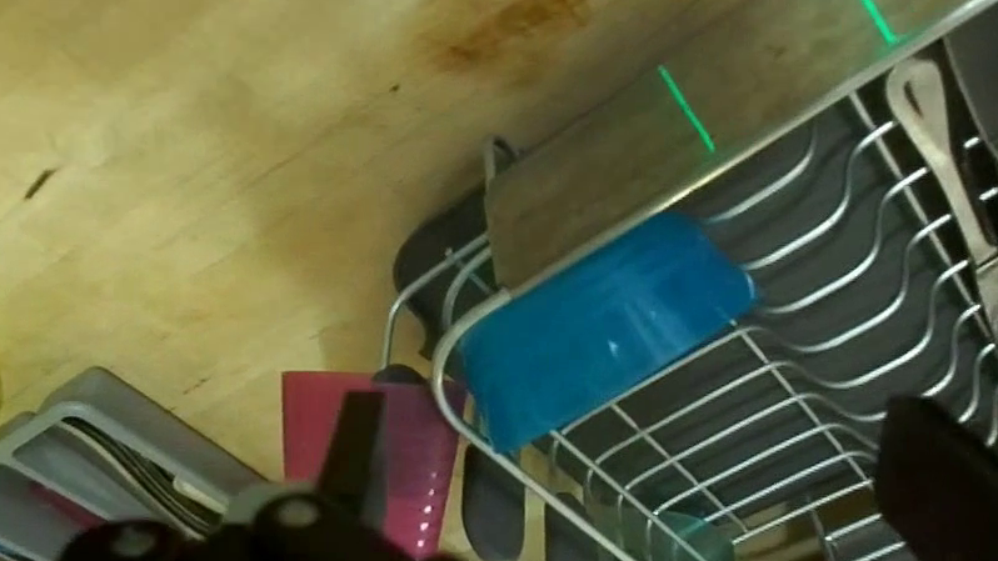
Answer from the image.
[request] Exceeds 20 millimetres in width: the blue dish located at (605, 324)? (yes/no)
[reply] yes
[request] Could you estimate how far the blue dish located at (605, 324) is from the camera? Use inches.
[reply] about 11.9 inches
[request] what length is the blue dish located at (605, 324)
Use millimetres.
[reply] about 102 millimetres
